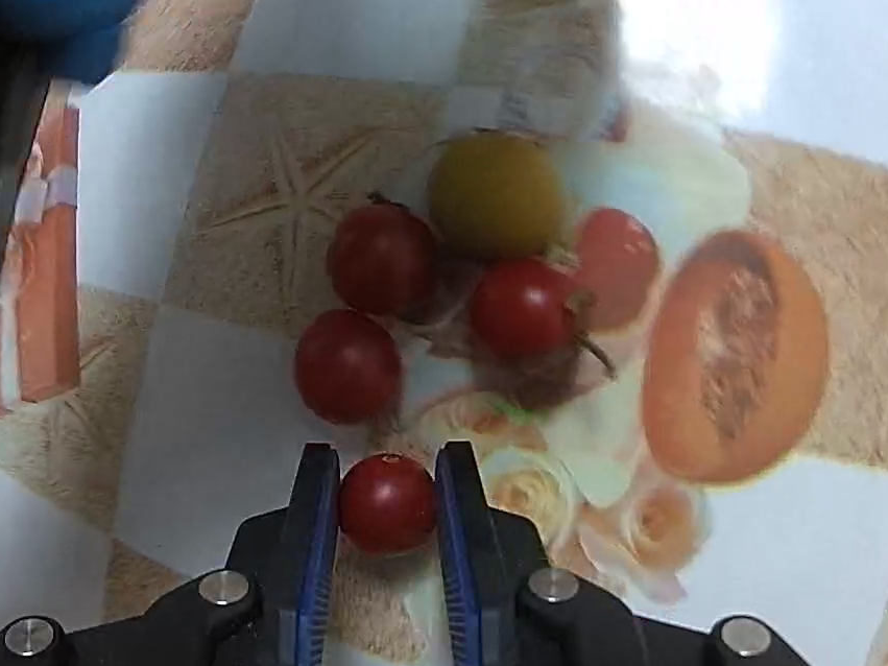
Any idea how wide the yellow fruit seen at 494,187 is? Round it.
Approx. 1 inch.
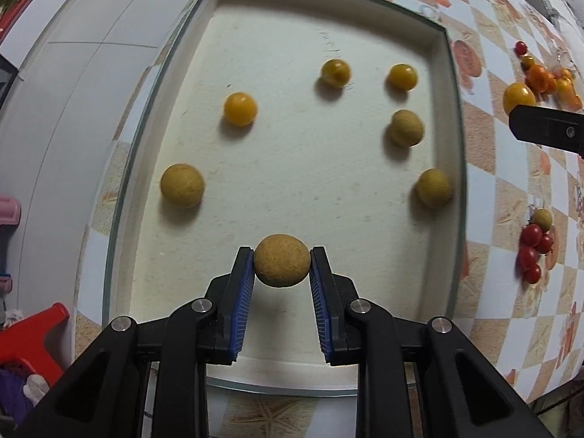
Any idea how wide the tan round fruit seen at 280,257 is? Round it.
Approx. 1 inch.
